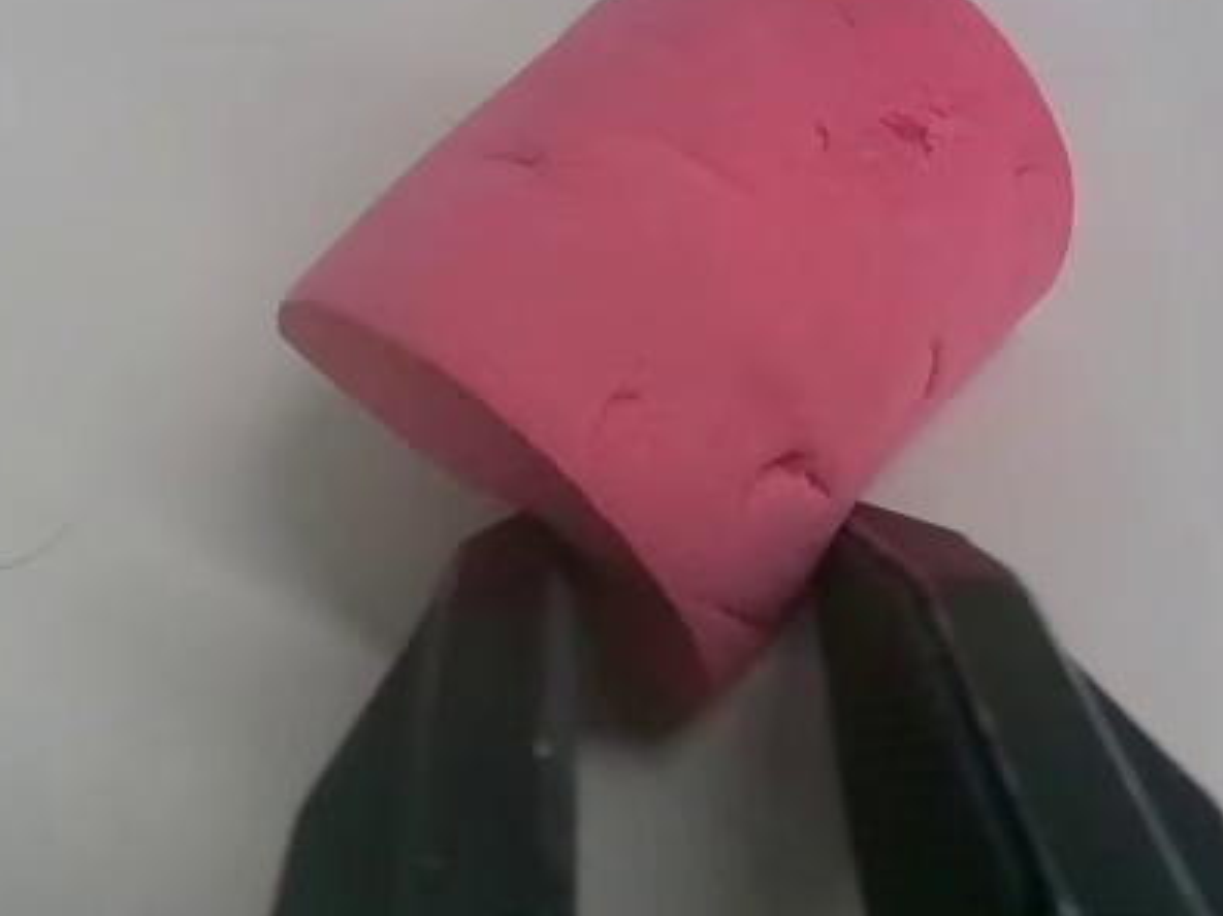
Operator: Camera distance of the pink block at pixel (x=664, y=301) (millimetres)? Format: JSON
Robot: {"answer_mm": 82}
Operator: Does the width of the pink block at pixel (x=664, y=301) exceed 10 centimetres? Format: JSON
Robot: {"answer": false}
